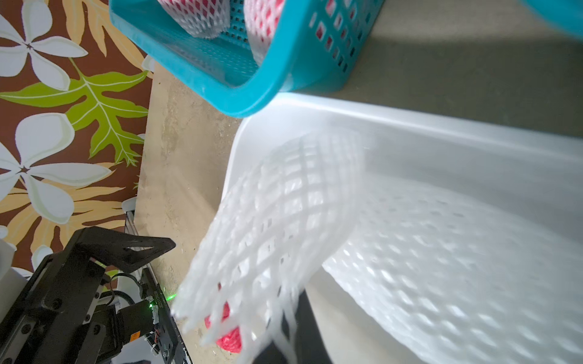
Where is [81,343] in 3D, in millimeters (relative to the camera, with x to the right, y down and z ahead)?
(-181, 131, 177)

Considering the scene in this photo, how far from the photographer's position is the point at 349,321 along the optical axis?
17.0cm

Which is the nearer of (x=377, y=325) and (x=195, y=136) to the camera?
(x=377, y=325)

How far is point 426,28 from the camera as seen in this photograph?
0.133 m

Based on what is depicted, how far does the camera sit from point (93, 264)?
0.204 meters

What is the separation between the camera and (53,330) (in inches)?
6.48

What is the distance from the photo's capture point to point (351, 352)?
0.173 metres

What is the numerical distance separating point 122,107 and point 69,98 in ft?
0.288

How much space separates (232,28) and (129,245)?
269 millimetres

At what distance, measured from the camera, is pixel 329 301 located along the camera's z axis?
0.601ft

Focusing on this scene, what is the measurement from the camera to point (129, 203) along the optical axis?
613 millimetres

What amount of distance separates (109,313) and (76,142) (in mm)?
360

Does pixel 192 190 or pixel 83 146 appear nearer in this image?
pixel 192 190

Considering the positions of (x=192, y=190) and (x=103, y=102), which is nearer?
(x=192, y=190)

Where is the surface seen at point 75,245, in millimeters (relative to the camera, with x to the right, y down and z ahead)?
(-201, 56, 191)

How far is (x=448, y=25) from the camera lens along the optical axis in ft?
0.412

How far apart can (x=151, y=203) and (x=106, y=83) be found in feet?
0.891
